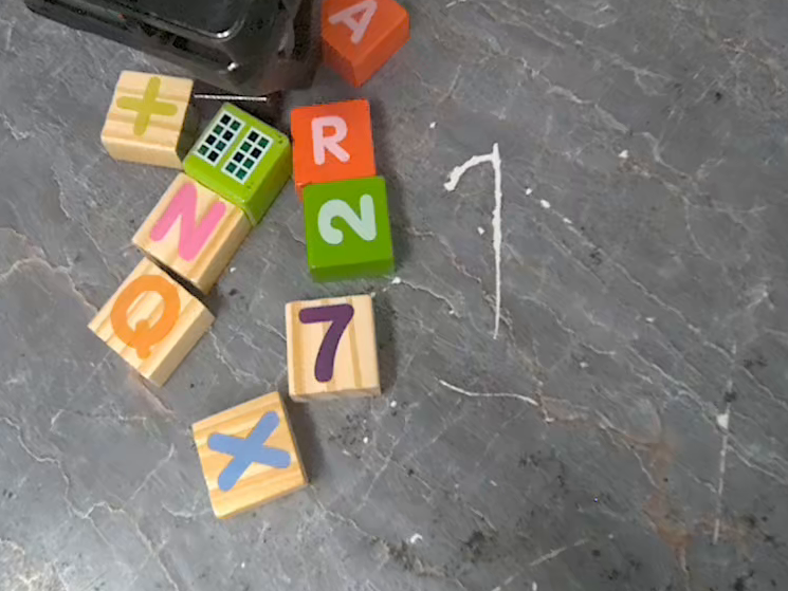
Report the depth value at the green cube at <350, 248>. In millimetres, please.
241 mm.
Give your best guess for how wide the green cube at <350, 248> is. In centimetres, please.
2.9 cm.
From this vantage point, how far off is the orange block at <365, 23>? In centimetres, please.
26.7 cm.
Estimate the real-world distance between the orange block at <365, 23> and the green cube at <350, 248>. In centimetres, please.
8.5 cm.
